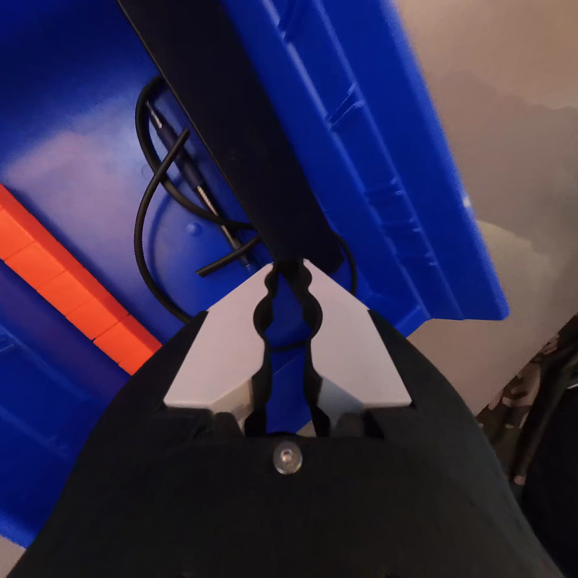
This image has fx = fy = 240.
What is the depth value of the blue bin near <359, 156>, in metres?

about 0.135 m

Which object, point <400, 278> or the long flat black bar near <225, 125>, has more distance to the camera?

point <400, 278>

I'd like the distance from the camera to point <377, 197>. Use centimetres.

about 14.3 cm

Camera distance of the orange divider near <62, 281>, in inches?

about 5.5 in

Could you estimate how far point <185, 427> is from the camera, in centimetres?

about 5.8 cm

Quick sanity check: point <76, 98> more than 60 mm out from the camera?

yes

